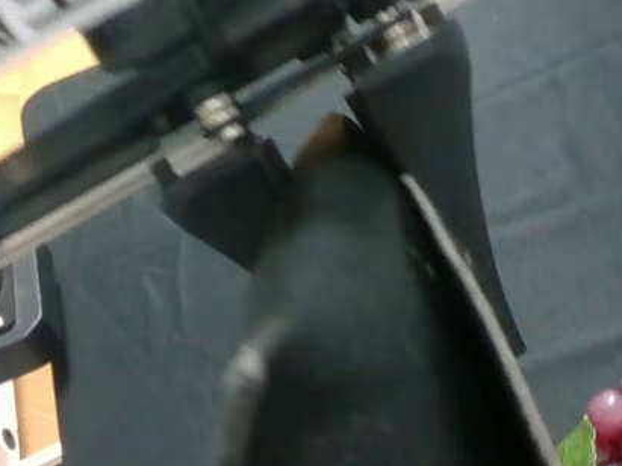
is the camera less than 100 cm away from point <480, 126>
yes
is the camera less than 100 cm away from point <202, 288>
yes
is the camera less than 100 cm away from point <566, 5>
yes
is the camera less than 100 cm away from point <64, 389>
yes
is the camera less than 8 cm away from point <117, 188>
no
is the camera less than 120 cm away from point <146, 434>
yes
